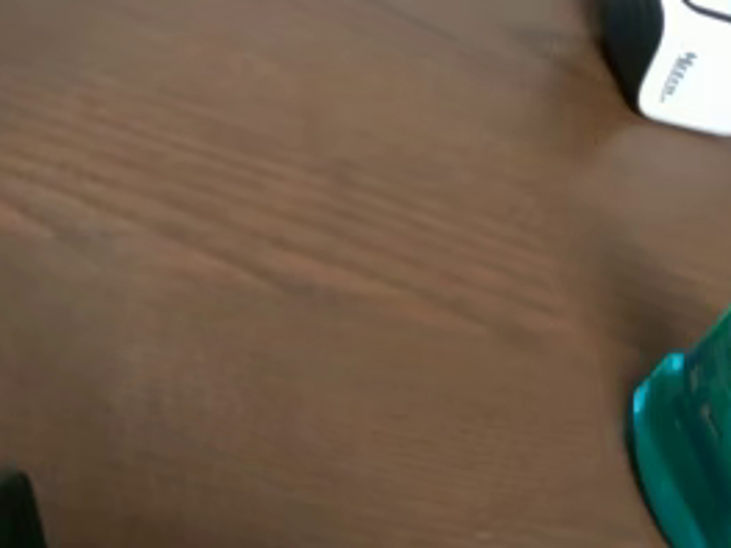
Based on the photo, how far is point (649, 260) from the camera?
0.412 meters

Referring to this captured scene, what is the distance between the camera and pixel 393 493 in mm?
285

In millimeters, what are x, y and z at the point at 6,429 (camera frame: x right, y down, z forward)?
(-96, 42, 261)

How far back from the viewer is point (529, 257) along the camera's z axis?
15.16 inches

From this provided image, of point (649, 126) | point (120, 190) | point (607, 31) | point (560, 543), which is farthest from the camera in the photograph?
point (607, 31)

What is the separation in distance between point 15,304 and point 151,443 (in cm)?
6.2

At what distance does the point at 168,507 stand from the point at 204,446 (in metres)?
0.022

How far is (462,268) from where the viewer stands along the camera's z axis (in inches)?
14.41

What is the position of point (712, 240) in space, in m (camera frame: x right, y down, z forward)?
(0.177, -0.017, 0.442)

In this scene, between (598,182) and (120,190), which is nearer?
(120,190)

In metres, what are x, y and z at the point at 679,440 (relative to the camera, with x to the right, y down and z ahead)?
(0.107, 0.057, 0.302)

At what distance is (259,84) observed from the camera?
0.406 meters

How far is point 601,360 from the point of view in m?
0.356

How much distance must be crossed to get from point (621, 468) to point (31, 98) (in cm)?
25.8

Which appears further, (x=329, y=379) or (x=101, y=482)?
(x=329, y=379)

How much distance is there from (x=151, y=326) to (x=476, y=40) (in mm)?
284

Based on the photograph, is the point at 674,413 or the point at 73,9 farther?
the point at 73,9

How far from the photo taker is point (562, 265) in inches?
15.29

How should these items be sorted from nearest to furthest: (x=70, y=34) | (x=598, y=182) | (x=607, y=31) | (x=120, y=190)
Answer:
1. (x=120, y=190)
2. (x=70, y=34)
3. (x=598, y=182)
4. (x=607, y=31)

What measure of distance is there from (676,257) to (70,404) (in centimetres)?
28.0

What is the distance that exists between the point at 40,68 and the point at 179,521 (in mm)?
199

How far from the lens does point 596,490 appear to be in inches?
12.20

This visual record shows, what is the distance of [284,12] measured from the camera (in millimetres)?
456
